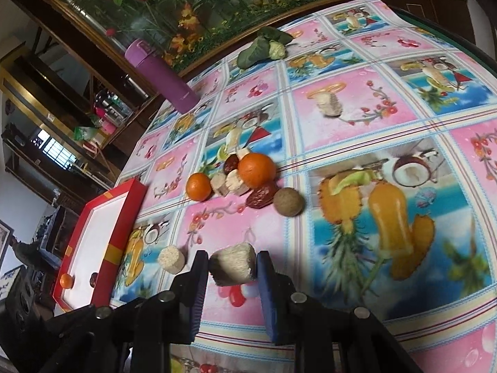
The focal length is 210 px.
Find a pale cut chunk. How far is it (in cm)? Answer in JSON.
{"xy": [233, 269], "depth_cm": 11.8}
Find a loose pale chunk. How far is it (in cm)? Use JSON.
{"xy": [172, 259], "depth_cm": 18.7}
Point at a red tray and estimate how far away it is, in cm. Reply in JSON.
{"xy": [95, 225], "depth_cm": 39.8}
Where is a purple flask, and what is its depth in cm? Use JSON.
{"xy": [161, 77], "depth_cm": 39.0}
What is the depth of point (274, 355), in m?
0.102
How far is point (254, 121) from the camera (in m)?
0.257
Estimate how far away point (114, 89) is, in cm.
126.0
